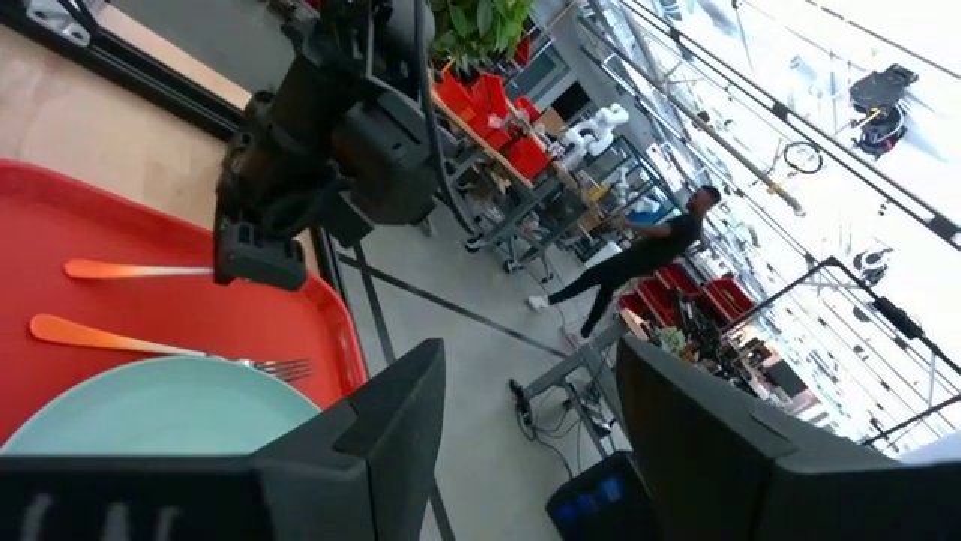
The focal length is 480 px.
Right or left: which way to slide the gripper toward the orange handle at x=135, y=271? left
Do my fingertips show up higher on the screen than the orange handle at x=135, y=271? no
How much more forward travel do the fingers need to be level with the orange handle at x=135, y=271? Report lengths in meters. 0.275
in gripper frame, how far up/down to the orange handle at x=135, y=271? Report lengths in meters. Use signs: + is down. 0.081
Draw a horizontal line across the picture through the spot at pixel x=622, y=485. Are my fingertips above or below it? above
